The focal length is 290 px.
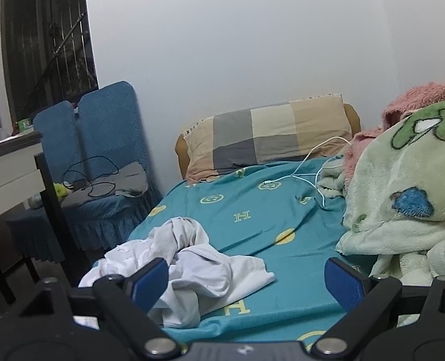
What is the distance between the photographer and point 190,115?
1.458 meters

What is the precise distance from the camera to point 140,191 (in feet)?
4.146

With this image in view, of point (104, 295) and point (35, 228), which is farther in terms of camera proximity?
point (35, 228)

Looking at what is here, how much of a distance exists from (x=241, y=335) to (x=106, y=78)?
5.052 ft

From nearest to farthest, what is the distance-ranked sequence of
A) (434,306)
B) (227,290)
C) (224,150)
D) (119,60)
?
(434,306) < (227,290) < (224,150) < (119,60)

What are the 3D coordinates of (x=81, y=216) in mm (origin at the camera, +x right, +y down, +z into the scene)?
(-633, 152, 1195)

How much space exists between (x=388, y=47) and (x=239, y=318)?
1.445 meters

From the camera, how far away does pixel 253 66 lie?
1.340 meters

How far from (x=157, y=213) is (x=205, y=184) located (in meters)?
0.224

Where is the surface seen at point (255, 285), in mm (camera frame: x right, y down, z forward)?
(51, 169, 447)

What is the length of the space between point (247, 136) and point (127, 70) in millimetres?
805

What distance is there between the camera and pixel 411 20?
902 mm

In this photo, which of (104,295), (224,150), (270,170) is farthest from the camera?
(224,150)

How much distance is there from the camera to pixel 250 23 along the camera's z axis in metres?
1.285

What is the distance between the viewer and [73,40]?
1519mm

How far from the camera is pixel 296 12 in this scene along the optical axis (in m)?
1.231

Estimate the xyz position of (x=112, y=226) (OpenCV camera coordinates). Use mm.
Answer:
(-485, 200, 1213)

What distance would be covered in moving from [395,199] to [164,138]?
4.327ft

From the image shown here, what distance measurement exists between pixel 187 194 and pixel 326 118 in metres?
0.649

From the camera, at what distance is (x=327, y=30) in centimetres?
122.8

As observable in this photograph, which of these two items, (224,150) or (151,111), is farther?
(151,111)

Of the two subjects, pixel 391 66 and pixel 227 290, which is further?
pixel 391 66

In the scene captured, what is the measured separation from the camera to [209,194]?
97.8 centimetres
